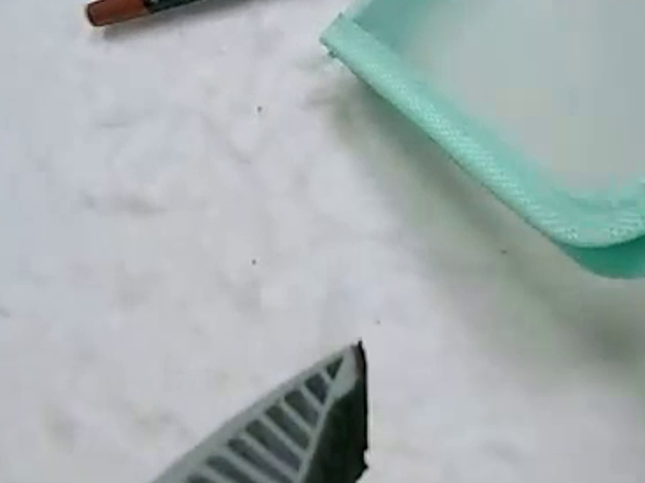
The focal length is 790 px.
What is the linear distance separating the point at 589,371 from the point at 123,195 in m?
0.168

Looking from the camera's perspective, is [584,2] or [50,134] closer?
[584,2]

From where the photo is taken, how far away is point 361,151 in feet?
0.791

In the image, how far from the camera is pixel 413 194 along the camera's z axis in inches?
9.01

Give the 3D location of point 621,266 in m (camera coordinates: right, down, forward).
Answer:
(0.058, 0.005, 0.150)

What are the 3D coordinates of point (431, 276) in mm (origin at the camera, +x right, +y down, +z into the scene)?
(30, 10, 219)

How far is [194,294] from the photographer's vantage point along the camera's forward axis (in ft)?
0.841

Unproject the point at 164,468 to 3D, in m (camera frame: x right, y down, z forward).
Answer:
(-0.047, 0.068, 0.245)

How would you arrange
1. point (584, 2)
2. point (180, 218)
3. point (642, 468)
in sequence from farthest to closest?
point (180, 218) → point (584, 2) → point (642, 468)

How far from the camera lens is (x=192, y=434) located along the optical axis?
0.797 ft

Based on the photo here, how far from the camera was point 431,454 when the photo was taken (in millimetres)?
206

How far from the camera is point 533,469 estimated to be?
0.633 ft

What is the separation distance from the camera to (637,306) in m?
0.191

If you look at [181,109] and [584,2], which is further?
[181,109]

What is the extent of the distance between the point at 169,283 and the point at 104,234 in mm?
35

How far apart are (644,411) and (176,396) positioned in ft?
0.451

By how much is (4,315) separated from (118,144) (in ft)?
0.235

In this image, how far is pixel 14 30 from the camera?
1.093ft

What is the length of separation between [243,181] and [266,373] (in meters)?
0.063

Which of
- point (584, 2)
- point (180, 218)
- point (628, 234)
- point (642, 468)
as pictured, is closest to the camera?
point (628, 234)

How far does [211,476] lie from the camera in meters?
0.099

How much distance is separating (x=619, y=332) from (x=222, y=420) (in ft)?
0.385

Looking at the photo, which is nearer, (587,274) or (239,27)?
(587,274)
